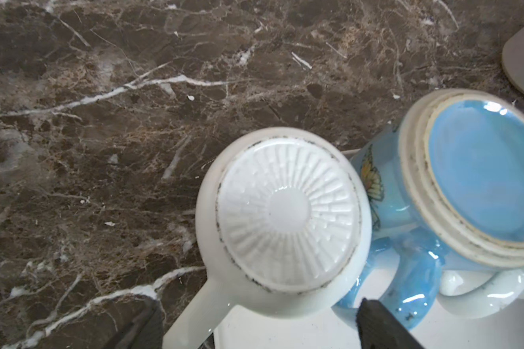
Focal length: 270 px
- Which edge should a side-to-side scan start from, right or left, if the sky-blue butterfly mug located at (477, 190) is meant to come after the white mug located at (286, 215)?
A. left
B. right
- A
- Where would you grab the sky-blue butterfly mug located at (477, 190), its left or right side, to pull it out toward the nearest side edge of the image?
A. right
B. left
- A
